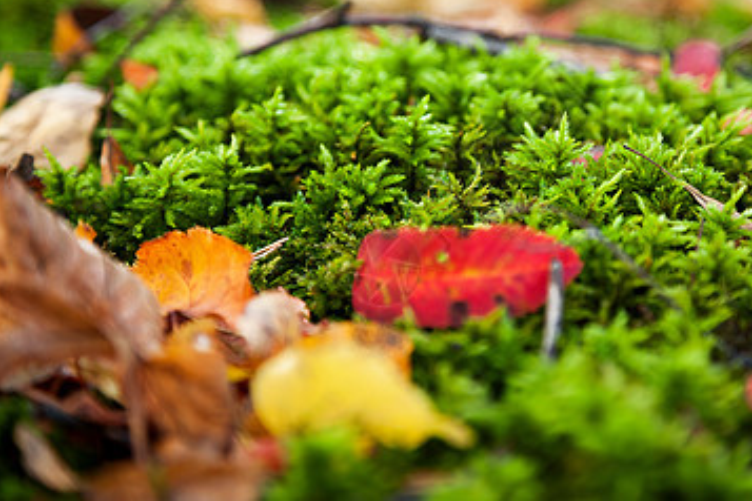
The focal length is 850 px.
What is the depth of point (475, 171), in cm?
25.5
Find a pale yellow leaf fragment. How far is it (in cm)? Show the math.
Location: (348, 396)
Opposite edges: (255, 375), (470, 432)
Apparent size = sqrt((470 - 255)**2 + (432 - 375)**2) = 222 px
Actual size ~ 4.0 cm
Depth = focal length * actual size / apparent size = 850 * 4.0 / 222 = 15.3 cm
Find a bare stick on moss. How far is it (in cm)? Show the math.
Location: (437, 32)
Opposite edges: (247, 49), (660, 53)
Apparent size = sqrt((660 - 247)**2 + (53 - 49)**2) = 413 px
Actual size ~ 16.2 cm
Depth = focal length * actual size / apparent size = 850 * 16.2 / 413 = 33.3 cm
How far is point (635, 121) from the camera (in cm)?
27.3
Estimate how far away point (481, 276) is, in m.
0.193
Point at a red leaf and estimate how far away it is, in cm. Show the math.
Location: (456, 272)
Opposite edges: (354, 281), (580, 262)
Apparent size = sqrt((580 - 354)**2 + (281 - 262)**2) = 227 px
Actual size ~ 5.2 cm
Depth = focal length * actual size / apparent size = 850 * 5.2 / 227 = 19.5 cm
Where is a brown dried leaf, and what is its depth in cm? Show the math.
Location: (43, 459)
Opposite edges: (15, 426), (70, 491)
Apparent size = sqrt((70 - 15)**2 + (491 - 426)**2) = 85 px
Actual size ~ 1.5 cm
Depth = focal length * actual size / apparent size = 850 * 1.5 / 85 = 15.0 cm
